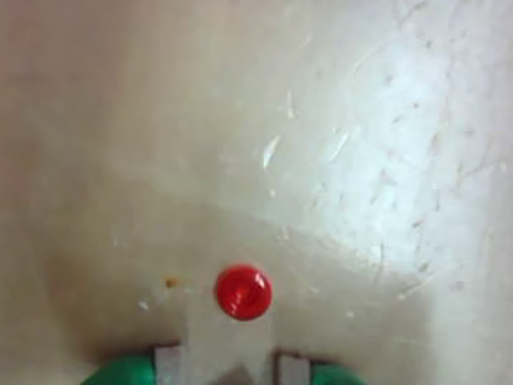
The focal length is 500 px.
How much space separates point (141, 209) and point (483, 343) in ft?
0.133

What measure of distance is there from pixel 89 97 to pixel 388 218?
0.034 meters

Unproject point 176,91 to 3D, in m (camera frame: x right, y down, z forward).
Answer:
(-0.008, -0.010, 0.053)

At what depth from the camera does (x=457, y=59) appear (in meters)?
0.055

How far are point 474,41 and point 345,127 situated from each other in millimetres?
15

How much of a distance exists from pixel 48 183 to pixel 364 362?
0.132 feet

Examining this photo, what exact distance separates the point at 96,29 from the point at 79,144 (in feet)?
0.038

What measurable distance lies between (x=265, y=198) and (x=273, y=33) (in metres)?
0.017

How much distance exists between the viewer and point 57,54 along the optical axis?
2.02 inches

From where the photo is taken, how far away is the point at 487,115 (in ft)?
0.184

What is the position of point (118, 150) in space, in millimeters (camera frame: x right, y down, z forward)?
(-15, -5, 53)

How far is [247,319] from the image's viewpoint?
0.180 feet

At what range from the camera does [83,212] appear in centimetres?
5.3

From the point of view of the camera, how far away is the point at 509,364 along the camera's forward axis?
0.058 metres

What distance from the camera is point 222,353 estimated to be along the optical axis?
5.5 centimetres

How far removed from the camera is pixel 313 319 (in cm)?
5.6

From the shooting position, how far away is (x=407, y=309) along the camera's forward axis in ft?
0.187

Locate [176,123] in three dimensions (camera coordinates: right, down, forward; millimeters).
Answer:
(-8, -7, 53)
